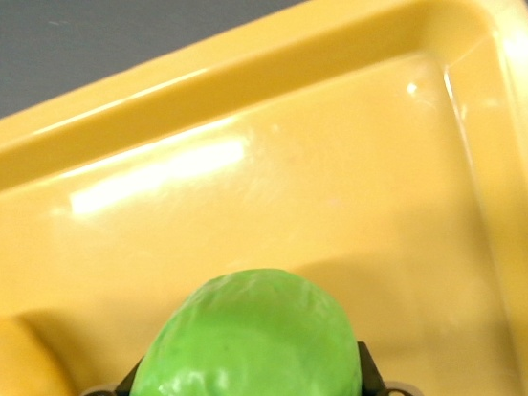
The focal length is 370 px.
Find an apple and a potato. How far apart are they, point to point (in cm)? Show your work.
Apple: at (251, 368), depth ≈ 9.9 cm
Potato: at (2, 372), depth ≈ 18.4 cm
Gap across the image ≈ 13.5 cm
Depth gap = 18.4 - 9.9 = 8.5 cm
Straight-line distance = sqrt(gap across the image^2 + depth gap^2) = sqrt(13.5^2 + 8.5^2) = 16.0 cm
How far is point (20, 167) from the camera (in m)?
0.192
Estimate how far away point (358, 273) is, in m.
0.181
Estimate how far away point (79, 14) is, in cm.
19.4
